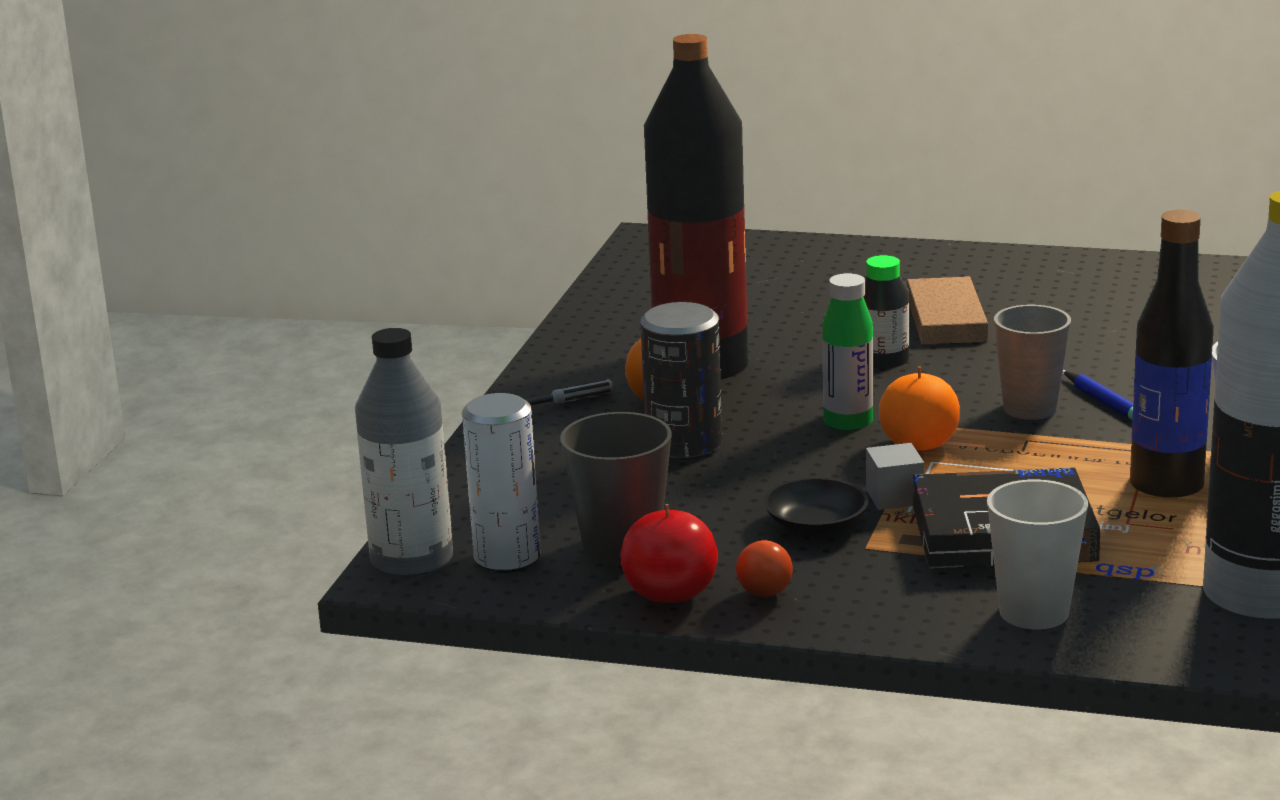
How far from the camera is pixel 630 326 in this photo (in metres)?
2.309

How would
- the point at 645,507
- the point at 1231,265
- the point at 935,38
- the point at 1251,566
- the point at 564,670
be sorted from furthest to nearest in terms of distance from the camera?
the point at 935,38, the point at 564,670, the point at 1231,265, the point at 645,507, the point at 1251,566

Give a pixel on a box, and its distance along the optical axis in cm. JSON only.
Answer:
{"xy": [947, 311], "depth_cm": 225.6}

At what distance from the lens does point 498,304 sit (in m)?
4.616

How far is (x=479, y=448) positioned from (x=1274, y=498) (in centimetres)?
58.8

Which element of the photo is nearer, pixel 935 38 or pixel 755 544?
pixel 755 544

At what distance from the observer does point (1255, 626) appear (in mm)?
1736

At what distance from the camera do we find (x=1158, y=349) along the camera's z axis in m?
1.880

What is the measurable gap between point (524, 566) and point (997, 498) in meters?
0.374

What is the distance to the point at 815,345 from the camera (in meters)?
2.246

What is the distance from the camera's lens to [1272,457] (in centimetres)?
169.2

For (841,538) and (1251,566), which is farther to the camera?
(841,538)

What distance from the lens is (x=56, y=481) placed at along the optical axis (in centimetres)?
401.6

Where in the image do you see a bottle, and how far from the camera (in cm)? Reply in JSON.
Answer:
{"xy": [1173, 369], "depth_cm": 188.2}

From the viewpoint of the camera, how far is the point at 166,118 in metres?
4.593

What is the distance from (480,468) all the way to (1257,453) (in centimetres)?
57.7

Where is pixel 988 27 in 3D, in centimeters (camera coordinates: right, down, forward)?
(61.5, -65.8, 420.2)

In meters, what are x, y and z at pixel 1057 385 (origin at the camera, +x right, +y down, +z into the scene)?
(0.363, -0.013, 2.070)

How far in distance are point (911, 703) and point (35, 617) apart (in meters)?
1.350
